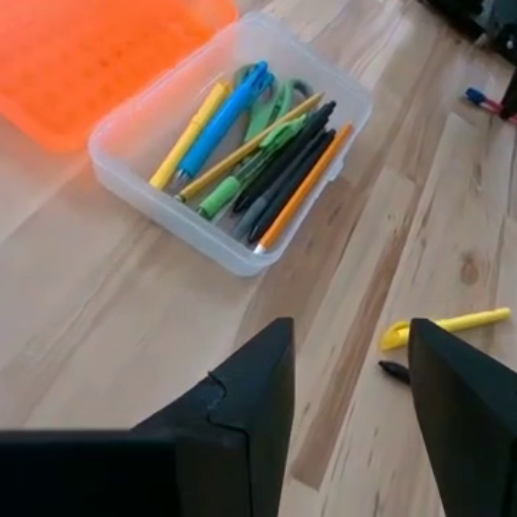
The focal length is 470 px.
For a straight-on approach to the blue pen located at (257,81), what lateral and vertical repositioning does the gripper need first? (Unit: cm)
5.8 cm to the left and 6.5 cm up
is the gripper right of the yellow marker located at (394,338)
Answer yes or no.
No
How far forward along the tool axis does the yellow marker located at (394,338) sit relative to the gripper's fingertips? (Unit: cm)
About 19.4 cm
